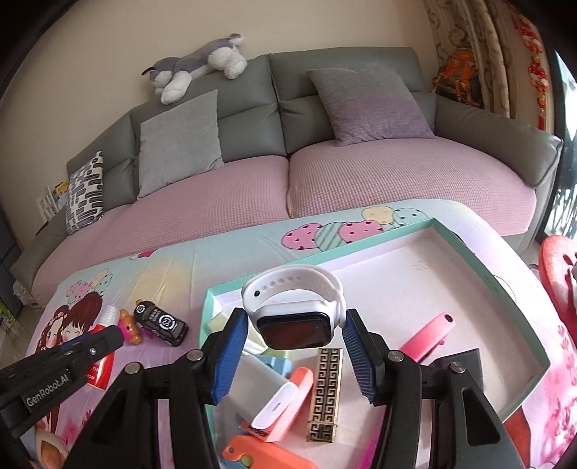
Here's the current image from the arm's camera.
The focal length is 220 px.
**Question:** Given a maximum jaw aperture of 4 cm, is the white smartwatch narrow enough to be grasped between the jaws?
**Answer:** No.

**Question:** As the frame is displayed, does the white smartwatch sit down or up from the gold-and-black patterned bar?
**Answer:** Up.

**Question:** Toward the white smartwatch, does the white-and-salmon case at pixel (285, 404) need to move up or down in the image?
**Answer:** Up.

